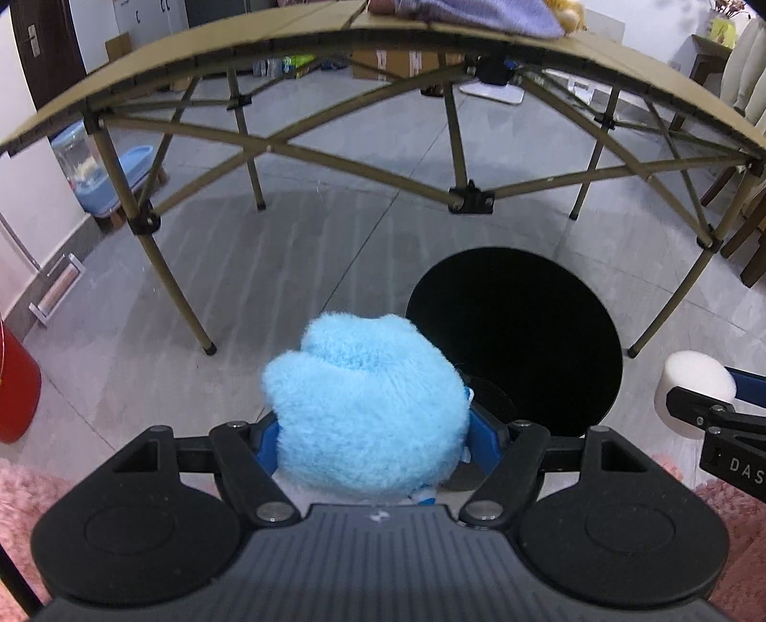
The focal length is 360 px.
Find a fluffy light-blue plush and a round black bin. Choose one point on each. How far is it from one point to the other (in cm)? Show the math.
Fluffy light-blue plush: at (366, 407), depth ~ 11.9 cm
Round black bin: at (521, 329), depth ~ 44.5 cm
Offset across the image ~ 18.9 cm
Depth offset = 44.5 - 11.9 = 32.6 cm
Distance = sqrt(offset across the image**2 + depth offset**2) = sqrt(18.9**2 + 32.6**2) = 37.7 cm
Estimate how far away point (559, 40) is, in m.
0.20
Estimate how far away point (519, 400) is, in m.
0.53
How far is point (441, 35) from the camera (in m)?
0.17
